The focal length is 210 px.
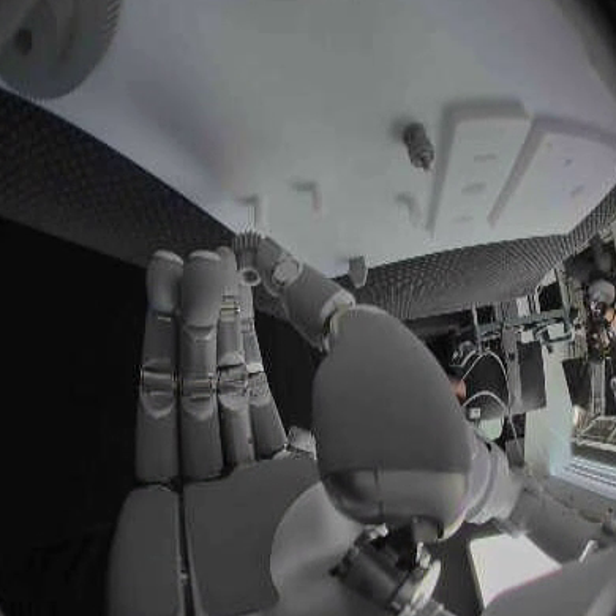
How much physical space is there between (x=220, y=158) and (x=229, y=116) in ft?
0.082

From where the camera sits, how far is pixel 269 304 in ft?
1.165

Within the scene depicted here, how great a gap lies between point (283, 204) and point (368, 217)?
71mm

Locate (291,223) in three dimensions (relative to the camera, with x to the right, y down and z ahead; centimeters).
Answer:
(-1.3, -5.6, 16.9)

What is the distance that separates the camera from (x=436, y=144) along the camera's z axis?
0.328ft

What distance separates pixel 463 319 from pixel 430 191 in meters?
1.431

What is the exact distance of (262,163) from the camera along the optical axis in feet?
0.370

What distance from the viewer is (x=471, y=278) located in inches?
12.77

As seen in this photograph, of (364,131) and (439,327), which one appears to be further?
(439,327)

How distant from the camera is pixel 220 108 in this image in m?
0.078

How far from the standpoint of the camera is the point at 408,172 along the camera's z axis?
124 millimetres

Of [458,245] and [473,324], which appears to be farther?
[473,324]

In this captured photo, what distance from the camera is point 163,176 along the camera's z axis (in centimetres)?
10.2

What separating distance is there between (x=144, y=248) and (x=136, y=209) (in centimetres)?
5.4

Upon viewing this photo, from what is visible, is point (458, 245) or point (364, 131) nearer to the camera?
point (364, 131)

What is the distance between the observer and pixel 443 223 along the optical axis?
0.171m

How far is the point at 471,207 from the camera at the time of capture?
0.145m

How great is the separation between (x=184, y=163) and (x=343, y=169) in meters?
0.095

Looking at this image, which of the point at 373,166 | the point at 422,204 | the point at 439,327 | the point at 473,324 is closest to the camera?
the point at 373,166

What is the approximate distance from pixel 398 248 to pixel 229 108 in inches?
7.74

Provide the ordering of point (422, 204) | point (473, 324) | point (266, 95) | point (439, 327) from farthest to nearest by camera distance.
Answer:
point (439, 327) > point (473, 324) > point (422, 204) > point (266, 95)

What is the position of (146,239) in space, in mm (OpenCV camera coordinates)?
(-143, -53, 152)

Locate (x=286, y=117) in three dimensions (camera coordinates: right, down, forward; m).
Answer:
(-0.009, -0.075, 0.089)
